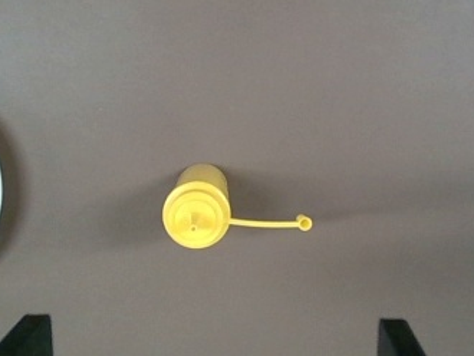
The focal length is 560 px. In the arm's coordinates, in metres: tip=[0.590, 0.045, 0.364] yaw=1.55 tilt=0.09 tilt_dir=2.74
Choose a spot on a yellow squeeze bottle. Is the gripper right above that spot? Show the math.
Yellow squeeze bottle: pixel (198, 207)
Going straight down, the gripper lands at: (226, 206)
Offset right in the picture ≈ -0.019 m
Offset up in the picture ≈ 0.001 m
Picture right, in the arm's axes = (cos(yaw), sin(yaw)) = (cos(1.55), sin(1.55)) = (0.021, 1.000)
Picture up, in the arm's axes = (-sin(yaw), cos(yaw)) = (-1.000, 0.021)
Move = offset right · picture right + offset up · picture up = -0.019 · (0.021, 1.000) + 0.001 · (-1.000, 0.021) = (-0.001, -0.019) m
Target = tip + move = (0.590, 0.045) + (-0.001, -0.019) = (0.589, 0.026) m
Length of the move = √((-0.001)² + (-0.019)²) = 0.019 m
Lined up (within 0.02 m)? 0.019 < 0.02, so yes
